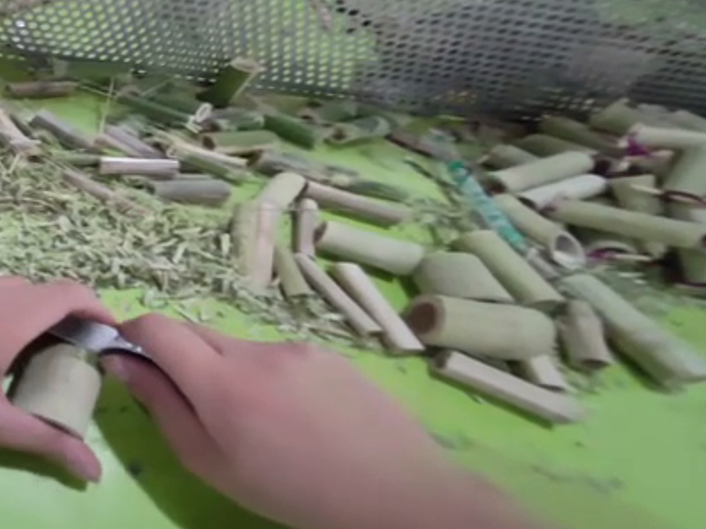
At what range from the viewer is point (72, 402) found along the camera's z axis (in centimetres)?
23.9

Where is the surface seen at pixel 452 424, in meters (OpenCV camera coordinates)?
(0.041, 0.107, 0.396)

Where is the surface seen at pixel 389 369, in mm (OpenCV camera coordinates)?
(17, 76, 400)

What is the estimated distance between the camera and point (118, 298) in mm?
326

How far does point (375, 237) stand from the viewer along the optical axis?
1.476 ft

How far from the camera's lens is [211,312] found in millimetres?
358

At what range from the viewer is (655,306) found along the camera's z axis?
0.570 meters

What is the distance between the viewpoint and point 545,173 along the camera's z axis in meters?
0.593

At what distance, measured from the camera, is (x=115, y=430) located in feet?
0.906

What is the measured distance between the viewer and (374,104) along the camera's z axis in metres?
0.623

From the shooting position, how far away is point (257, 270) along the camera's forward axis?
391 mm
